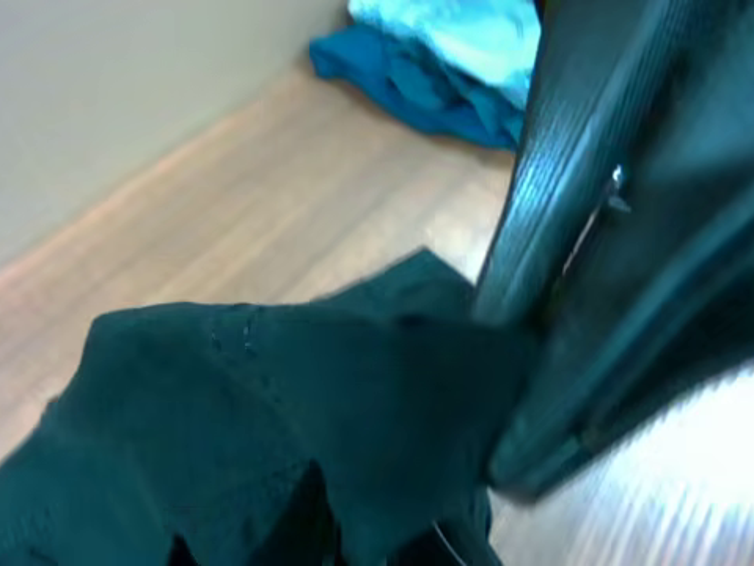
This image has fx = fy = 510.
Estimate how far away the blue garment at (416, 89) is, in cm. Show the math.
Real size ≈ 8.1 cm
Opposite edges: (400, 119), (434, 57)
Size in the image = √((434 − 400)² + (119 − 57)²) = 71 px
Depth = focal length × real size / size in the image = 510 × 8.1 / 71 = 58.2 cm
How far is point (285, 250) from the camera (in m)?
0.474
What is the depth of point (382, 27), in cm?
62.8
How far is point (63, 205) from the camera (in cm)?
48.5
